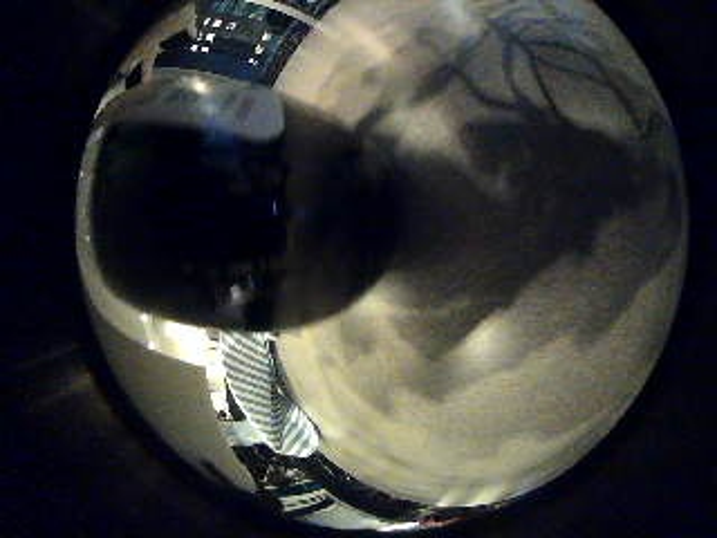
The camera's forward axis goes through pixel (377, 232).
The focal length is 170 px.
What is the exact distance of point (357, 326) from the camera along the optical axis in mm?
64

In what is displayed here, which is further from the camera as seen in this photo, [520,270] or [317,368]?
[317,368]

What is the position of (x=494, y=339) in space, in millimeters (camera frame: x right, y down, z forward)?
(28, 29, 32)

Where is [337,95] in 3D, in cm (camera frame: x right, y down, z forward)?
(-3.0, -8.5, 9.1)

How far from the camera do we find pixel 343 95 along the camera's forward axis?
0.09m

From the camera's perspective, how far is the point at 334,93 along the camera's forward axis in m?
0.09

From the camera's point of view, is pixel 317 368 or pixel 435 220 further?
pixel 317 368

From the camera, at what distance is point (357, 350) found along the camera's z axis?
6.3 centimetres

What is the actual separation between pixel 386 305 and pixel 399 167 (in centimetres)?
4.7

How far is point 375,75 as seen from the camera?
7.0 centimetres

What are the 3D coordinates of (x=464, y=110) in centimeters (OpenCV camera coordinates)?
(2.4, -3.4, 4.1)

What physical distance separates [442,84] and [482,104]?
0.061 feet

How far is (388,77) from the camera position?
63 millimetres

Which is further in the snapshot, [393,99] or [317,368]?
[317,368]

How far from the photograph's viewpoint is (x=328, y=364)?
7.8 centimetres

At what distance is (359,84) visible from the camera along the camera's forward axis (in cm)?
7.7

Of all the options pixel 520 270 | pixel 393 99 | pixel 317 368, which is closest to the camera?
pixel 520 270

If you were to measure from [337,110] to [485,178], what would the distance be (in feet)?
0.30

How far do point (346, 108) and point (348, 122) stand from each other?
1.3 centimetres

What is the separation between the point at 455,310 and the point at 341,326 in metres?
0.06

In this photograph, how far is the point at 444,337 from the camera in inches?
1.58

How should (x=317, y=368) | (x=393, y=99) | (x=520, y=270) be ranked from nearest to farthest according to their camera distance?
(x=520, y=270), (x=393, y=99), (x=317, y=368)

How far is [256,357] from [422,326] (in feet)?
0.78
